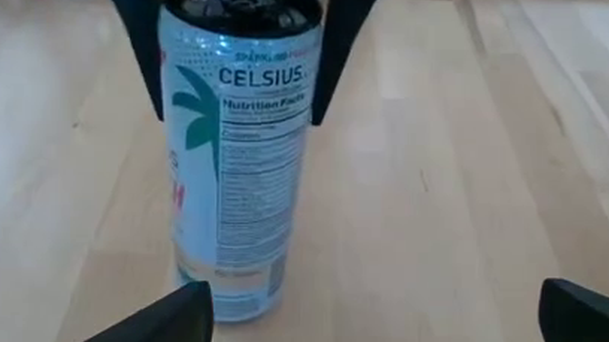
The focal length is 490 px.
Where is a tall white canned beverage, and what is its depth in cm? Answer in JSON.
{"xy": [235, 163], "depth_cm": 18.7}
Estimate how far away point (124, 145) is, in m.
0.347
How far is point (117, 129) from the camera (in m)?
0.358
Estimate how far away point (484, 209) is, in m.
0.327
